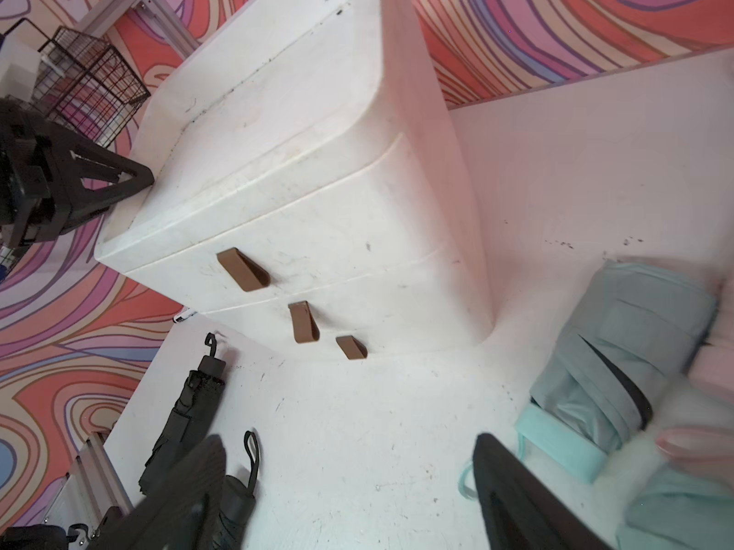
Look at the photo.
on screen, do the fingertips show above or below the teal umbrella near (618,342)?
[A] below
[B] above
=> [A]
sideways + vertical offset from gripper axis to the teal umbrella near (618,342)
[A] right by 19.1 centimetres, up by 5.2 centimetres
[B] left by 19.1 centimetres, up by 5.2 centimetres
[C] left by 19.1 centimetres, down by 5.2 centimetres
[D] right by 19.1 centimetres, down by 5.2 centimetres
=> [D]
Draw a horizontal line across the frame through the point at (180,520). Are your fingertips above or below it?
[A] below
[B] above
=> [B]
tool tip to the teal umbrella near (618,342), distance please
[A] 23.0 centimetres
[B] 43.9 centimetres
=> [A]
